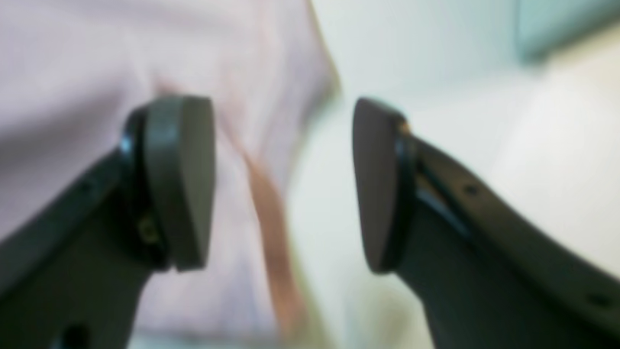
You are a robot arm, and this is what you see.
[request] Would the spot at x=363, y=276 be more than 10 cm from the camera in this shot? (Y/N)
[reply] Y.
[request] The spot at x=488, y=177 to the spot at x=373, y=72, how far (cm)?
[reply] 9.0 cm.
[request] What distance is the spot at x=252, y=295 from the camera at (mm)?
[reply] 205 mm.
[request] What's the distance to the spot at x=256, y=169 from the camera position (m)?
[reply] 0.215 m.
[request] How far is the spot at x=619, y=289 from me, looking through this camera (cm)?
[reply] 5.8 cm.
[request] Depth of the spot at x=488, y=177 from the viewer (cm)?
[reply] 25.0 cm.
